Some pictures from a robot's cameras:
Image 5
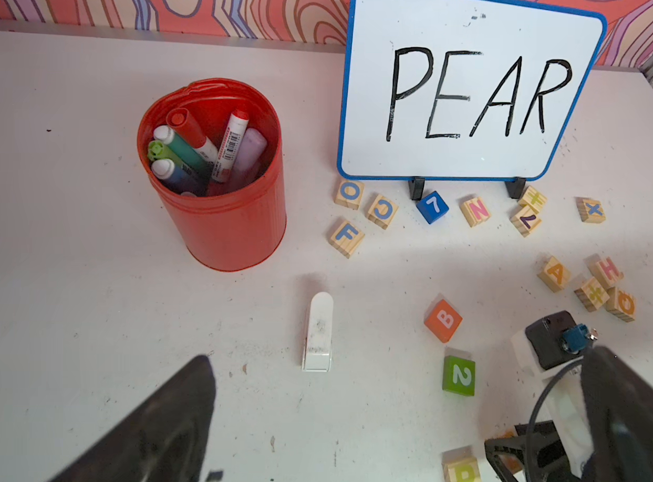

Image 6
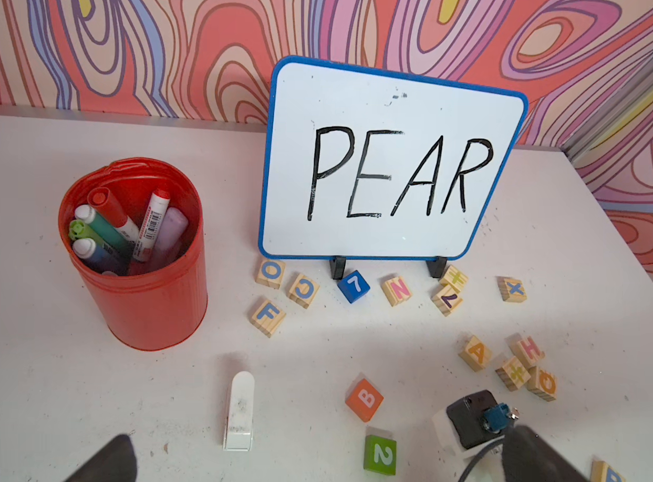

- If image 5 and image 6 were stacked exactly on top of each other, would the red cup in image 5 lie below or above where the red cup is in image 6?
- Above
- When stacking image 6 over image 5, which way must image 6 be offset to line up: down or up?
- Up
